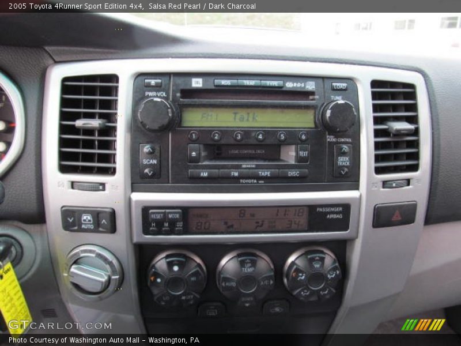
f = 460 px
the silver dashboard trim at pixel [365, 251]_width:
34.9 cm
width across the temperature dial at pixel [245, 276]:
5.3 cm
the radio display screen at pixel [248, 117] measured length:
11.6 cm
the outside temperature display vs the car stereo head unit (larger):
The car stereo head unit
